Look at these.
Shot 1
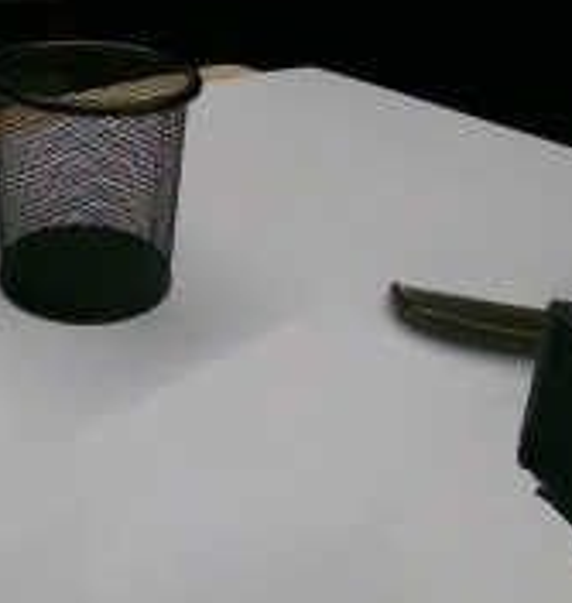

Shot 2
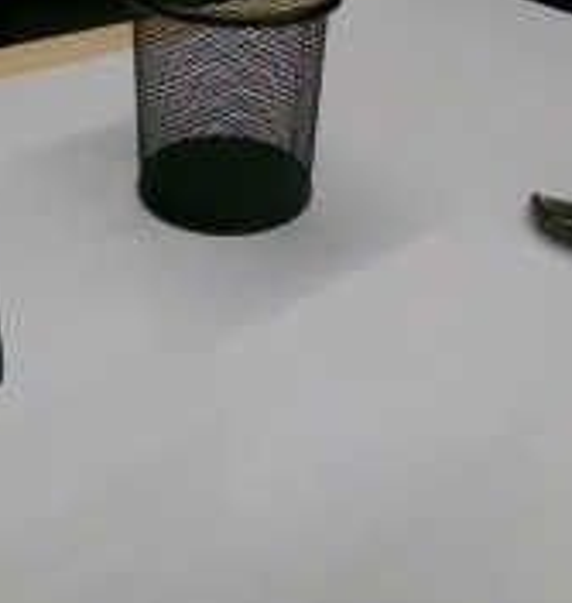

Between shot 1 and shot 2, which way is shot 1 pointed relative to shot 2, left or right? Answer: Right.
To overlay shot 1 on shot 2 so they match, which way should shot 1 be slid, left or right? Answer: Right.
